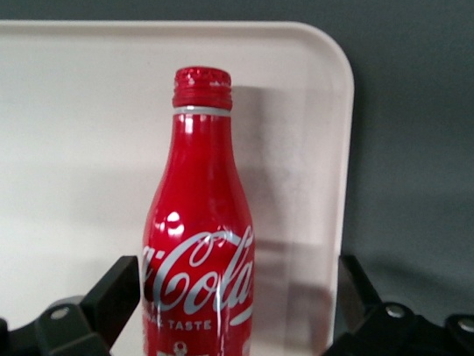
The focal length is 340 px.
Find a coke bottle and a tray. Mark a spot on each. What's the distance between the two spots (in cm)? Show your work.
Coke bottle: pixel (198, 224), depth ≈ 13.3 cm
Tray: pixel (60, 110), depth ≈ 21.2 cm
Gap across the image ≈ 11.4 cm
Depth gap = 21.2 − 13.3 = 7.9 cm
Distance = √(gap across the image² + depth gap²) = √(11.4² + 7.9²) = 13.9 cm
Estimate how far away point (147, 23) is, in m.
0.197
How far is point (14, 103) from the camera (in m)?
0.219
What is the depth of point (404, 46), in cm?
17.7
